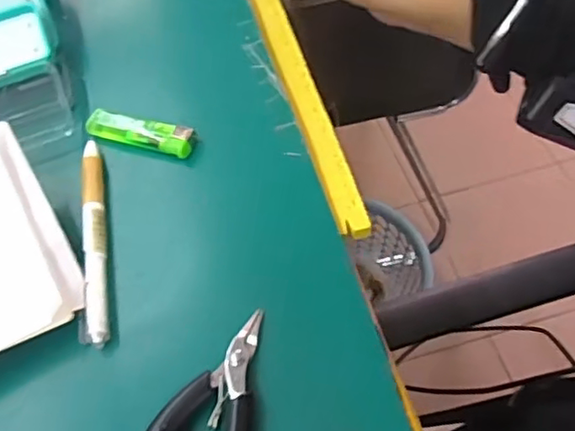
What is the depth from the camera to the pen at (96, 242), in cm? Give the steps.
Edges: (91, 139), (99, 346)
Physical size across the view ≈ 11.8 cm
Size in the image = √((99 − 91)² + (346 − 139)²) = 207 px
Focal length ≈ 610 px
Depth = focal length × physical size ÷ size in the image = 610 × 11.8 ÷ 207 = 34.8 cm
